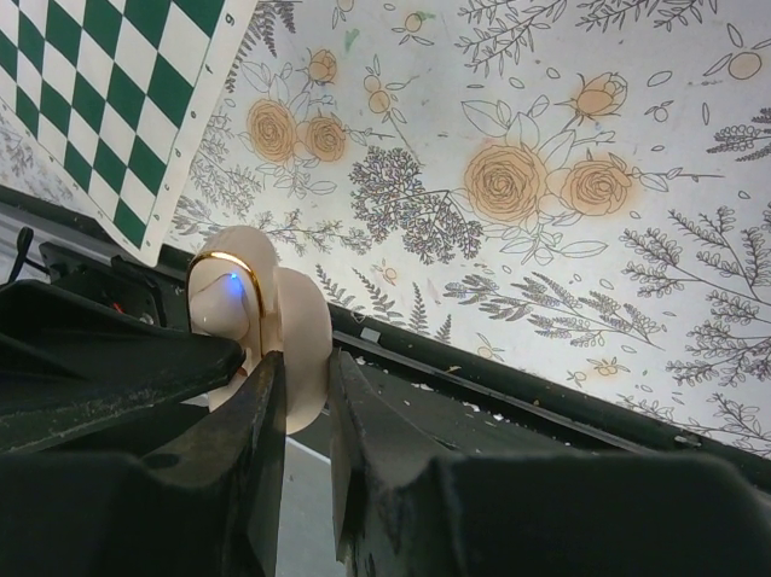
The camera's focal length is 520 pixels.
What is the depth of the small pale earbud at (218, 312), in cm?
14.4
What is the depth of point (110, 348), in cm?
14.7
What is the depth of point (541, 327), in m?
0.281
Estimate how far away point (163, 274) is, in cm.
48.7
